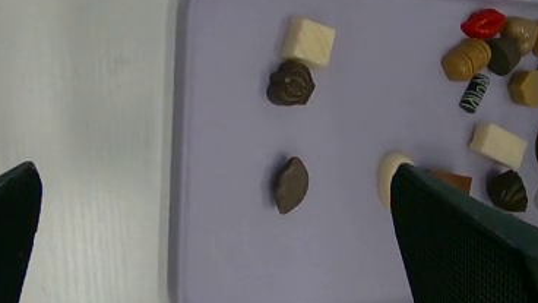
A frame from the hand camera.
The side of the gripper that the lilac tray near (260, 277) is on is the right.
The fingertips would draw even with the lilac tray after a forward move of 6.0 centimetres.
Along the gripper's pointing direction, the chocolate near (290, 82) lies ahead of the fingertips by 13.8 centimetres.
